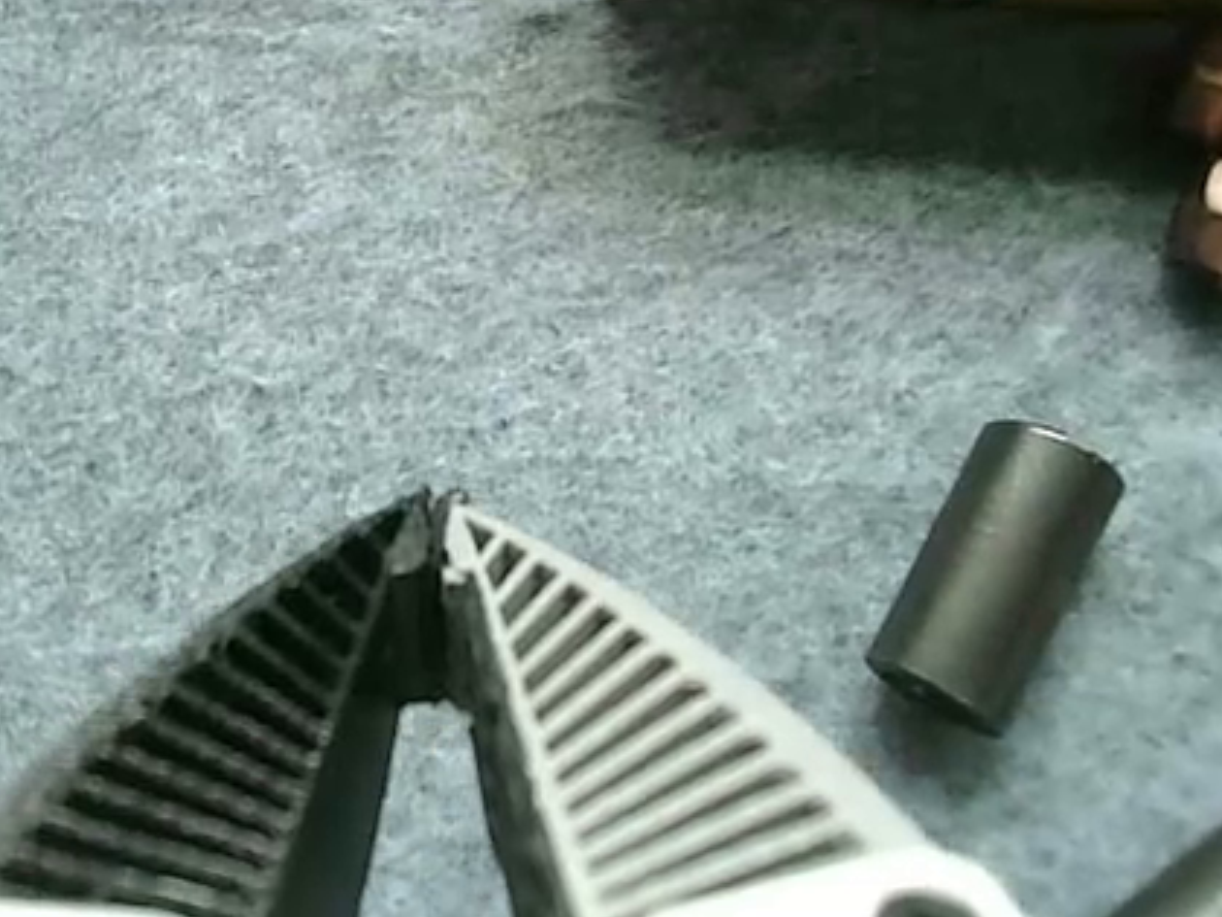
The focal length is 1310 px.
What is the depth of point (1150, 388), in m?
0.17
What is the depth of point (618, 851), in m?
0.08
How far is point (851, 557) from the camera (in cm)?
16.9
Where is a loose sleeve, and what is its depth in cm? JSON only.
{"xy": [993, 580], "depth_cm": 15.1}
